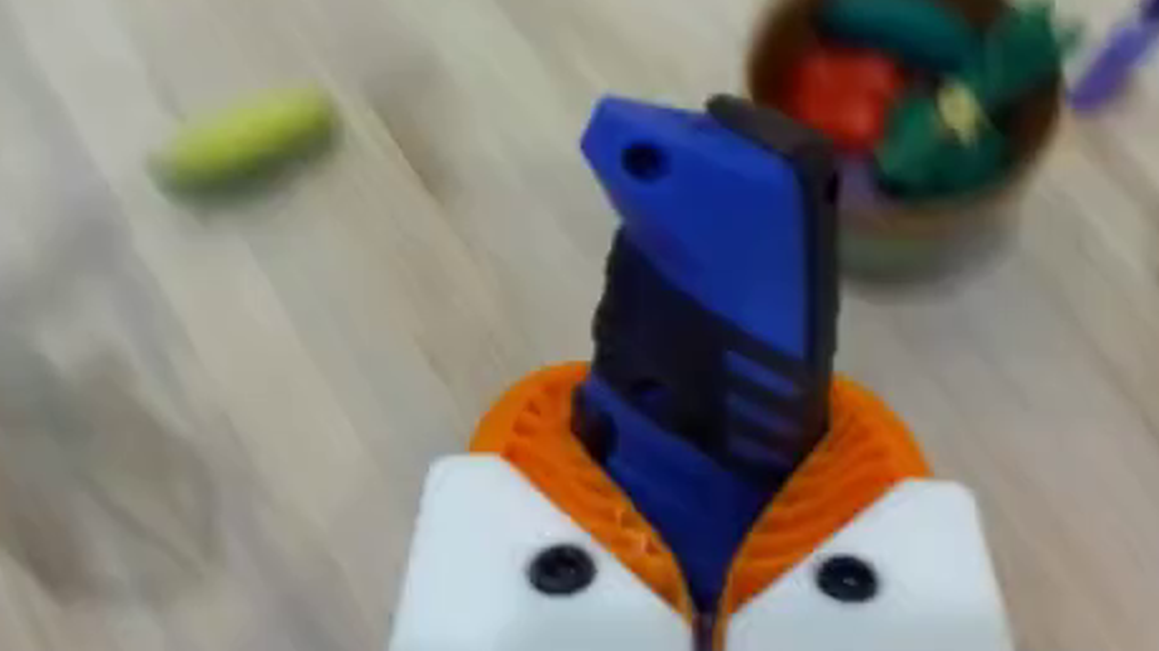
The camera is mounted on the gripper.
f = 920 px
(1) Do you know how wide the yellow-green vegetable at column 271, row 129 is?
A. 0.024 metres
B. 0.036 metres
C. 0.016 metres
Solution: B
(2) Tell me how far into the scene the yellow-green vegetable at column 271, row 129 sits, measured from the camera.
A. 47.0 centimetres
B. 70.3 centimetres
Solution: A
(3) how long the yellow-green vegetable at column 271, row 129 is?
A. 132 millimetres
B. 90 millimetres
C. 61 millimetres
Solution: B
